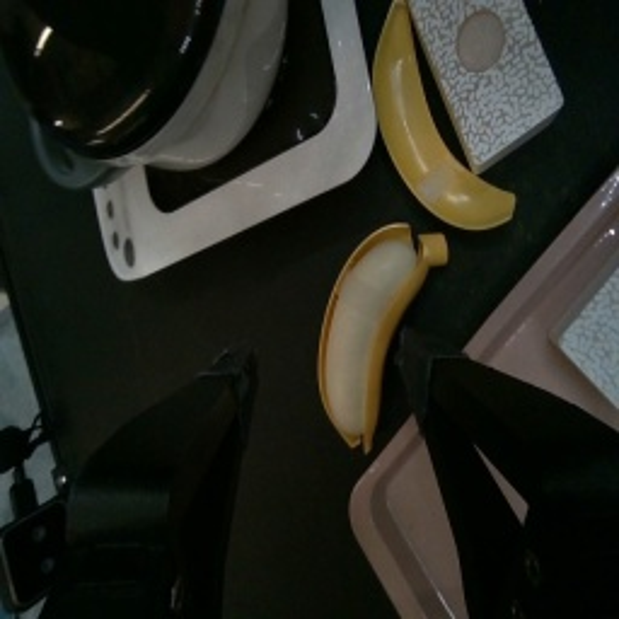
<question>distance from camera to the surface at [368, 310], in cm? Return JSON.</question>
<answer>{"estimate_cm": 18.5}</answer>
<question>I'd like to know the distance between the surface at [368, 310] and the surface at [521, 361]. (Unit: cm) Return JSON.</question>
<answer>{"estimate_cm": 7.2}</answer>
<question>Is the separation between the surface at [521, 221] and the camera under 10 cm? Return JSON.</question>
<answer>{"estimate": false}</answer>
